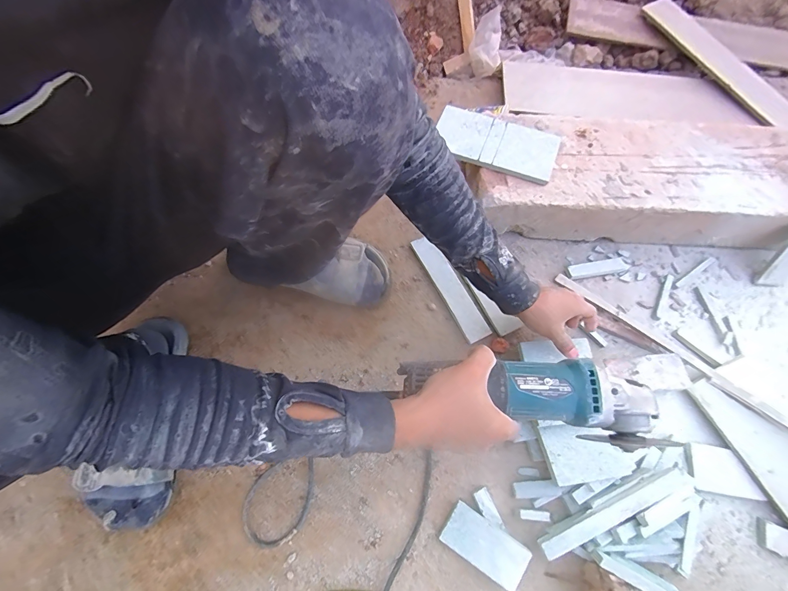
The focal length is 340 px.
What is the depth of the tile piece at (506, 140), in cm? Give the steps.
Endpoints: (436, 126), (555, 162)
Actual size ≈ 20.5 cm
Apparent size = sqrt((555 - 436)^2 + (162 - 126)^2) = 124 px
Depth = focal length * actual size / apparent size = 340 * 20.5 / 124 = 56.2 cm
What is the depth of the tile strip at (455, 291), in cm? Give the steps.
Endpoints: (421, 238), (481, 340)
Actual size ≈ 19.7 cm
Apparent size = sqrt((481 - 421)^2 + (340 - 238)^2) = 118 px
Depth = focal length * actual size / apparent size = 340 * 19.7 / 118 = 56.8 cm
